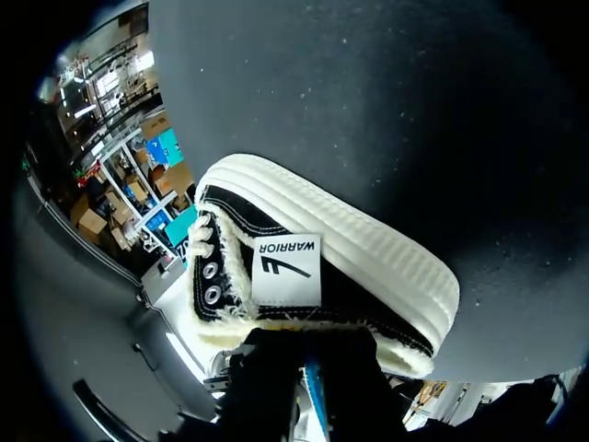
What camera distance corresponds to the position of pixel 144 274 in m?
2.742

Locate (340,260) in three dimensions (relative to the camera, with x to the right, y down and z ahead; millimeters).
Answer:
(16, 12, 89)

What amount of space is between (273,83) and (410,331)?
13.9 centimetres

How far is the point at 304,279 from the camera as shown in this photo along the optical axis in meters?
0.087

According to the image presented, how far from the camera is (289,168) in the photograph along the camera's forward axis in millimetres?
124

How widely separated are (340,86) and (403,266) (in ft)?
0.276

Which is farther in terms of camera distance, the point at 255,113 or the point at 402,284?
the point at 255,113

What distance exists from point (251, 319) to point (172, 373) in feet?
12.433

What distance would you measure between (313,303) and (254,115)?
119mm

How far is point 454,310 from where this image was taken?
0.243 feet

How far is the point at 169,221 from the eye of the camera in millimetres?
2426

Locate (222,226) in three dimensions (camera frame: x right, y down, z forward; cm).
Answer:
(-5.6, -0.5, 11.8)

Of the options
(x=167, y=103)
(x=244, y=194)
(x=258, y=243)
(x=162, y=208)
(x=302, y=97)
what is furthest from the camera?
(x=162, y=208)

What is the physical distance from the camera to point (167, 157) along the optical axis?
991 millimetres

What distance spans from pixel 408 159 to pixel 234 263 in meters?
0.099

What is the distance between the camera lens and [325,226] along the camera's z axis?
0.098 m

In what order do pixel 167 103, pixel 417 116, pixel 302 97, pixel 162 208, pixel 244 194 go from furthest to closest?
pixel 162 208, pixel 167 103, pixel 244 194, pixel 302 97, pixel 417 116

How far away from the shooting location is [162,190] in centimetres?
203.5

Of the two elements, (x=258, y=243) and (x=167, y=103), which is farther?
(x=167, y=103)

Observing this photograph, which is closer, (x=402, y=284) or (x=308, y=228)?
(x=402, y=284)

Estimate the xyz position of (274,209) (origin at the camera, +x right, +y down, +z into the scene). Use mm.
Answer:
(-19, -15, 110)

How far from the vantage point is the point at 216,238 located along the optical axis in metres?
0.121
